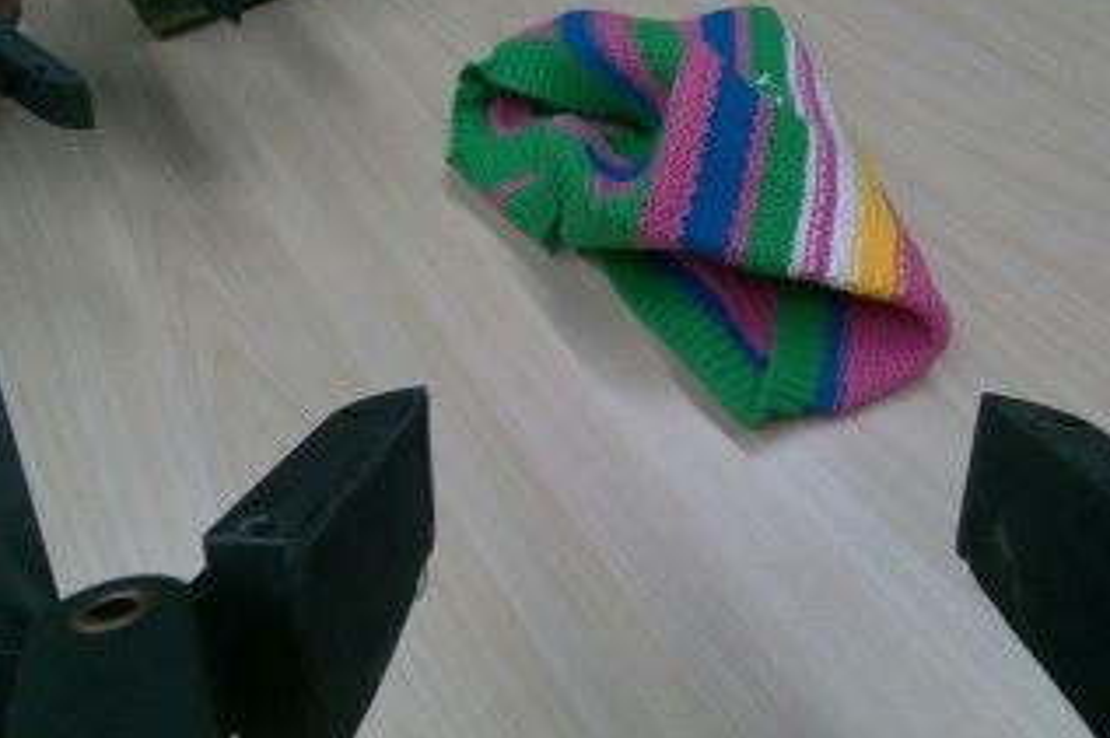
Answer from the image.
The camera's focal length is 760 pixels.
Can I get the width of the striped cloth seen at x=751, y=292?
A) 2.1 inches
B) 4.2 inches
B)
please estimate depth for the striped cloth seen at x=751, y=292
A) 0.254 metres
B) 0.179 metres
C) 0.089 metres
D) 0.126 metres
A)
